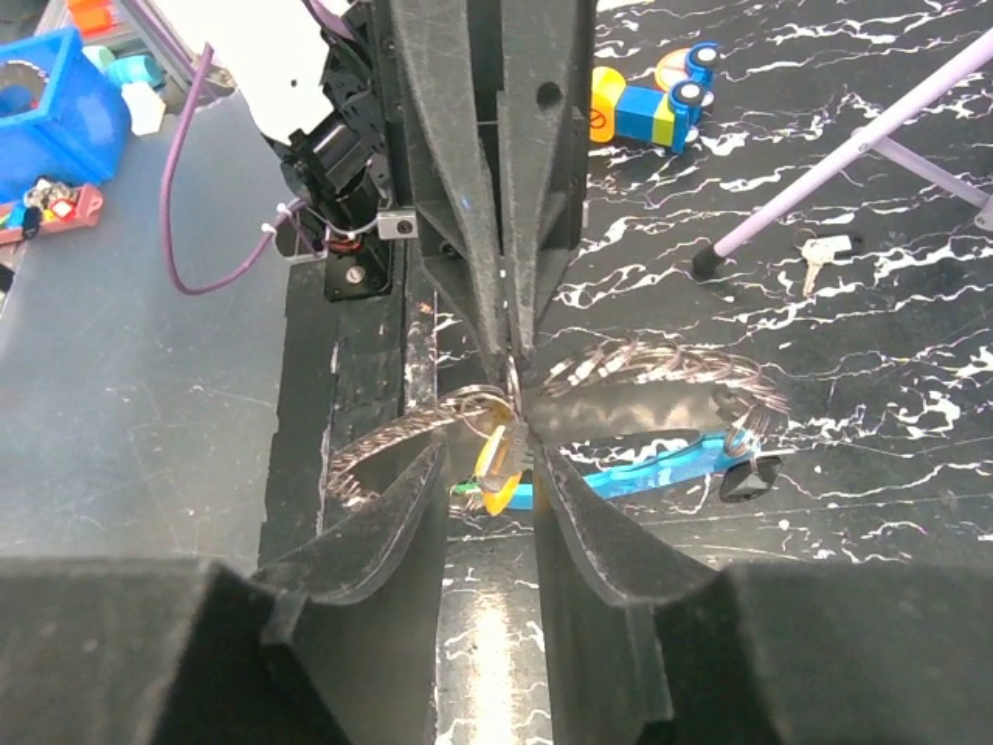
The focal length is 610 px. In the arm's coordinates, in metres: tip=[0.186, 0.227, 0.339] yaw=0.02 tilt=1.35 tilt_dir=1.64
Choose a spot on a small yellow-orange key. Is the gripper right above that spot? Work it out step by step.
Small yellow-orange key: pixel (494, 458)
Going straight down, the gripper lands at: (584, 613)
Gap right in the image: about -0.005 m
Gap up in the image: about 0.010 m
Image right, in the arm's axes = (cos(yaw), sin(yaw)) = (cos(0.02), sin(0.02)) = (1.000, 0.020)
Image up, in the arm's axes = (-sin(yaw), cos(yaw)) = (-0.020, 1.000)
Move = gap right * image right + gap up * image up = -0.005 * (1.000, 0.020) + 0.010 * (-0.020, 1.000) = (-0.005, 0.010) m
Goal = tip + move = (0.186, 0.227) + (-0.005, 0.010) = (0.181, 0.237) m
Length of the move = sqrt((-0.005)^2 + 0.010^2) = 0.011 m
Lined up (within 0.02 m)? 0.011 < 0.02, so yes
